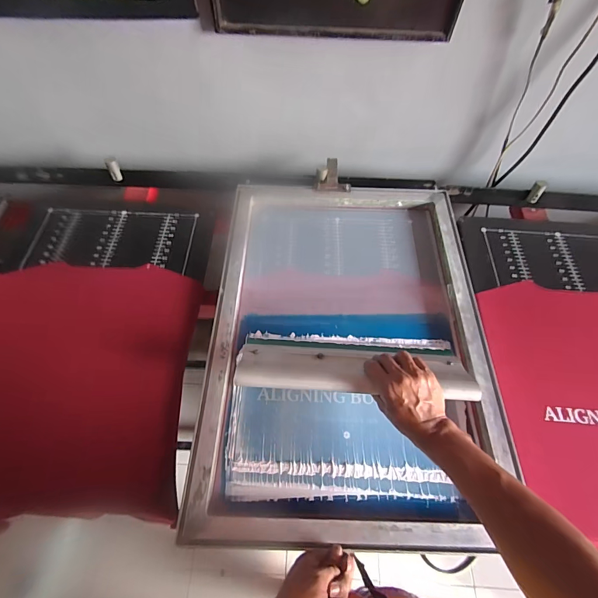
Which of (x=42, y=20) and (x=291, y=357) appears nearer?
(x=291, y=357)

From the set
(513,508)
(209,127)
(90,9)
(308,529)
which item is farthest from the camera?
(209,127)

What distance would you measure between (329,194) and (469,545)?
0.647 metres

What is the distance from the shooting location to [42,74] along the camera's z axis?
0.714m

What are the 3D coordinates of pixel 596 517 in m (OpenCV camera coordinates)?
(0.513, 0.376, 0.607)

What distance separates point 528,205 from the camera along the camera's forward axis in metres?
0.813

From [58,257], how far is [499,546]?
85.2 cm

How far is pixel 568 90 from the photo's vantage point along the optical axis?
64.0 centimetres

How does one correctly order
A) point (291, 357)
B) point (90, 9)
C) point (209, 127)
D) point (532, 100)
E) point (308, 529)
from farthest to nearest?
point (209, 127)
point (532, 100)
point (90, 9)
point (291, 357)
point (308, 529)

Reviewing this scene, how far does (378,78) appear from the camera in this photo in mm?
672

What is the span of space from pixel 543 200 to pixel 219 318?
761 millimetres

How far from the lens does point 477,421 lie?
539mm

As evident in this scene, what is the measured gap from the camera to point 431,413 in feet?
1.524

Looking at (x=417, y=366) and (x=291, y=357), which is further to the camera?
(x=291, y=357)

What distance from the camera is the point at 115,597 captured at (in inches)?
46.60

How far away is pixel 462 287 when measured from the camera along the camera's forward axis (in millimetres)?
649

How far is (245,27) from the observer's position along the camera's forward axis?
615 mm

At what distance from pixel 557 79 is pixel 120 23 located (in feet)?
2.603

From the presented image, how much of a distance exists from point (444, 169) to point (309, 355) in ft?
1.969

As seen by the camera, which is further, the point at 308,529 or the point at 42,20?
the point at 42,20

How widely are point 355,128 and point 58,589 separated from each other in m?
1.645

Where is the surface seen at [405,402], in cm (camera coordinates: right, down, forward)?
(14.0, 13.6, 46.2)

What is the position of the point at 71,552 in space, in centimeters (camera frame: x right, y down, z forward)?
(-76.3, 85.1, 118.1)
